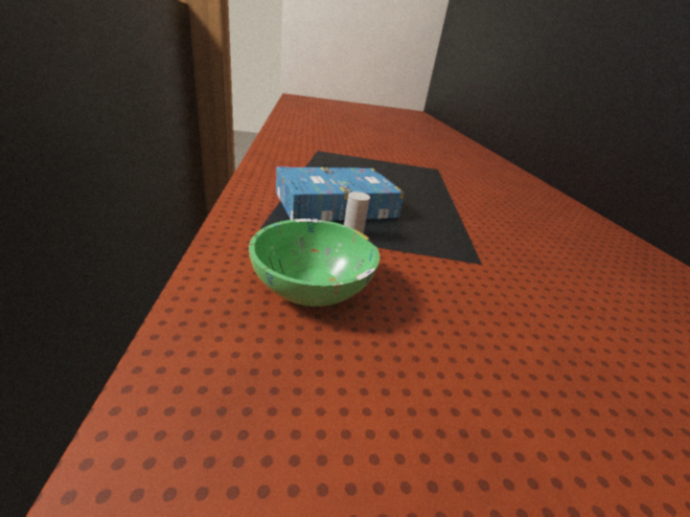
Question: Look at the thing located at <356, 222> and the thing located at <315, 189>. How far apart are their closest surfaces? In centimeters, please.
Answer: about 2.7 centimeters

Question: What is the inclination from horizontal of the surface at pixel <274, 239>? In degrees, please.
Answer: about 71°

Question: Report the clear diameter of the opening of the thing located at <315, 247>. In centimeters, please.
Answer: about 11.0 centimeters

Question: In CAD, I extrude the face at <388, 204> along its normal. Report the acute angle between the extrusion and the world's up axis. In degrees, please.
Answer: about 90°

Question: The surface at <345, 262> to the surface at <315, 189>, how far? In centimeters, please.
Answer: about 14.3 centimeters

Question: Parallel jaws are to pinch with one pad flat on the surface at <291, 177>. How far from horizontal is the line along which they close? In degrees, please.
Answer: about 90°

